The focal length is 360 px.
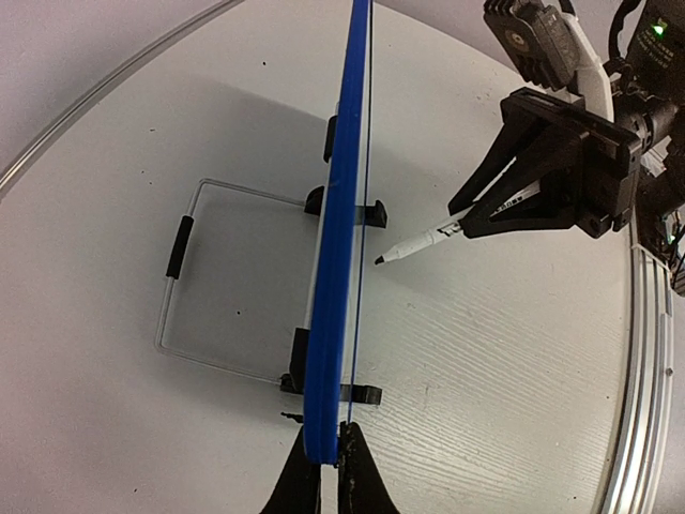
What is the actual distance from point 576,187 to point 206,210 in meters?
0.30

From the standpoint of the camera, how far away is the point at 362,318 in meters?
0.30

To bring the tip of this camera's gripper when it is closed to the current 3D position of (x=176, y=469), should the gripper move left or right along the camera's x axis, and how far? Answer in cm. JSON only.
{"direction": "left", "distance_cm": 11.7}

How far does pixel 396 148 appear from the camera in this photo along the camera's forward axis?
0.39m

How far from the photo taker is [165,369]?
25.3 centimetres

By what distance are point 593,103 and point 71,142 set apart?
0.48 metres

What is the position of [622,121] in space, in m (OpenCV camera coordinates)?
(0.183, -0.082, 0.170)

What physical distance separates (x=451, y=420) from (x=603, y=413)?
194 mm

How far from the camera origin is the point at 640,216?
42.7cm

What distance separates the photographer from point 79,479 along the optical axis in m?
0.20

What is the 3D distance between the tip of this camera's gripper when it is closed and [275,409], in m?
0.18

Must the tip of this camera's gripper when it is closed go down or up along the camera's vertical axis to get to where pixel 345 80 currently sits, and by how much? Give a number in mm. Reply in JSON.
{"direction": "up", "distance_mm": 97}

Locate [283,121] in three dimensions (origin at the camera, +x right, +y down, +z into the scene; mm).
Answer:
(-56, -143, 385)

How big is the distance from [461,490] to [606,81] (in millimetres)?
308

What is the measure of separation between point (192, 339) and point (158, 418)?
69 millimetres

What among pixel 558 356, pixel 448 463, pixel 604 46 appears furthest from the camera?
pixel 604 46

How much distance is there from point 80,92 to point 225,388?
0.41m

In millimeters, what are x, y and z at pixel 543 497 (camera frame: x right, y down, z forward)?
(193, 227, 242)

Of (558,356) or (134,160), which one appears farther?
(134,160)

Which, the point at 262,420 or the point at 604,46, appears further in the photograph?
the point at 604,46

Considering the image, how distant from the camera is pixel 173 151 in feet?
1.13

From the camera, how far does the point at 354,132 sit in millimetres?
80

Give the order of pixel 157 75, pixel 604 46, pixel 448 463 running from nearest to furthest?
pixel 448 463, pixel 157 75, pixel 604 46

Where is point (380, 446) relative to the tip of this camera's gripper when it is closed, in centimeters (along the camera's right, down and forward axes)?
(3.6, 9.8, 15.8)

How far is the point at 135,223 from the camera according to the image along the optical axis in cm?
30.3

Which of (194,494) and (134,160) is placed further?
(134,160)

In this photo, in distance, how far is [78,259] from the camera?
277 millimetres
